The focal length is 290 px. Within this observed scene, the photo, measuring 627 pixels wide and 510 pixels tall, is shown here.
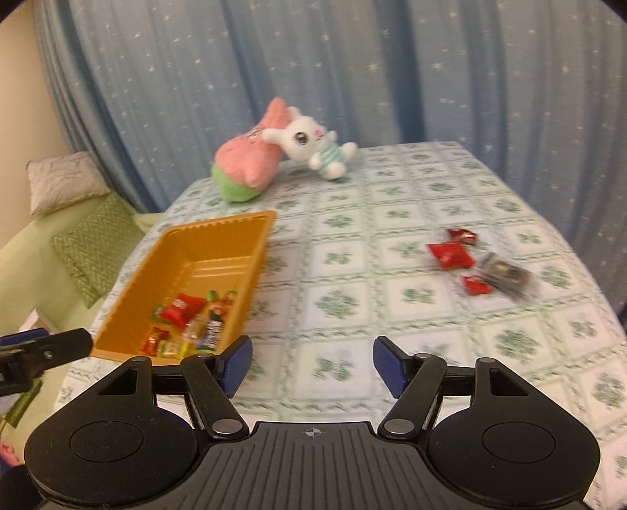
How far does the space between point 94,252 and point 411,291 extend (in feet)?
4.079

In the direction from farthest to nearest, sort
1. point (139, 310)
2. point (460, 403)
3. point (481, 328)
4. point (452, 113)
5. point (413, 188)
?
point (452, 113) → point (413, 188) → point (139, 310) → point (481, 328) → point (460, 403)

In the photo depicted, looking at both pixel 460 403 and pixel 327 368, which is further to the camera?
pixel 327 368

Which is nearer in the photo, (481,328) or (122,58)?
(481,328)

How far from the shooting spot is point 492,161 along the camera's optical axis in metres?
0.736

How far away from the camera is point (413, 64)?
623 mm

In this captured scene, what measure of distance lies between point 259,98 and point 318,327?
34.01 inches

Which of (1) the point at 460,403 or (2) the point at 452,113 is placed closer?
(1) the point at 460,403

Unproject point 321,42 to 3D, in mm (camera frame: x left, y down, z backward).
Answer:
(-25, -649, -646)

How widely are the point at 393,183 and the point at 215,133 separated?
0.709 meters

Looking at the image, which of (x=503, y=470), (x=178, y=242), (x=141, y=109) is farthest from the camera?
(x=141, y=109)

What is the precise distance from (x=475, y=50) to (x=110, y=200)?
1.520 m

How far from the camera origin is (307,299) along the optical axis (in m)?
0.368

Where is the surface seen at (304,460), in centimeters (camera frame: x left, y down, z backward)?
(0.1, 3.6, -4.8)

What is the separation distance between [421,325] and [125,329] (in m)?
0.380

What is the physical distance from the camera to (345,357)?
295 mm

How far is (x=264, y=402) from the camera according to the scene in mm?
273

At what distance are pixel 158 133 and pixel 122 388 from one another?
50.32 inches

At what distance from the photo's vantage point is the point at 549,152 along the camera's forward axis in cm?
59.1

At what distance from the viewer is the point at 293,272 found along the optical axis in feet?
1.353

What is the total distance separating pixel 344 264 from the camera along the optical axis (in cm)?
40.2

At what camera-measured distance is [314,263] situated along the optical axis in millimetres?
418

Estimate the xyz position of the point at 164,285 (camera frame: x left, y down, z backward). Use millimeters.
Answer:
(238, 22, -431)
